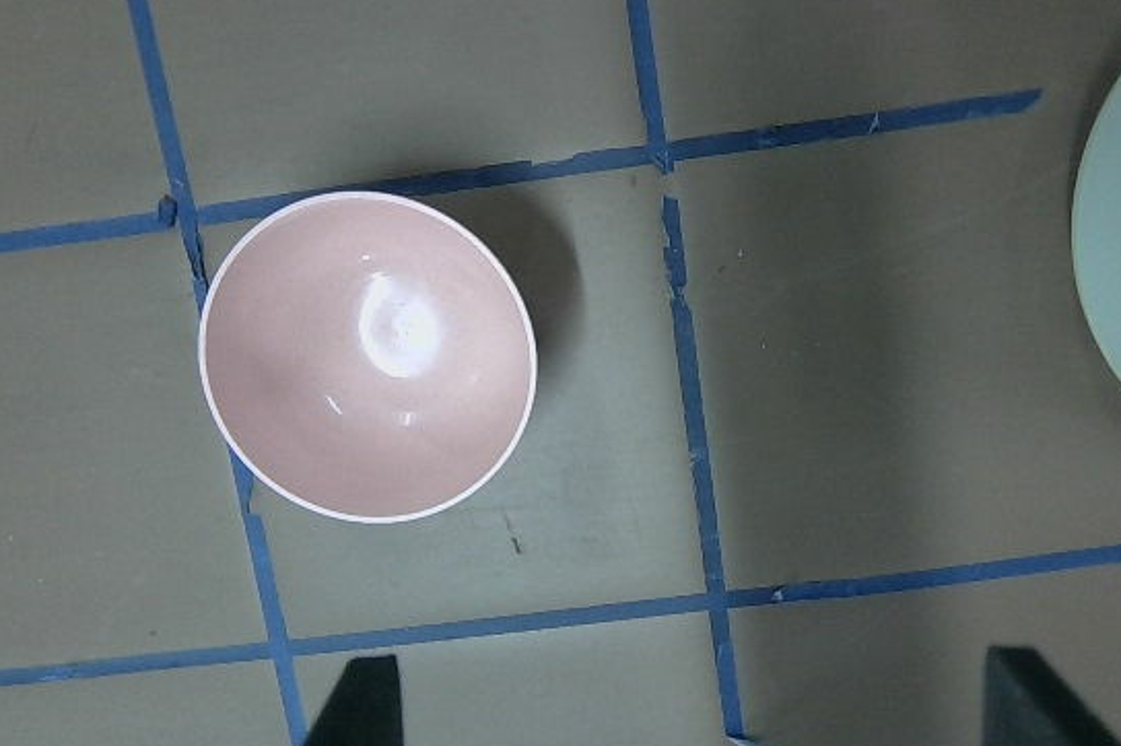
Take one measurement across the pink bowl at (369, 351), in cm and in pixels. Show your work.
True size ≈ 14.8 cm
Opposite edges: (366, 192), (366, 520)
Size in the image = 520 − 192 = 328 px
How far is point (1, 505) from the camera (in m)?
0.510
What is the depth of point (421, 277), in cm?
47.1
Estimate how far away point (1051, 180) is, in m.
0.461
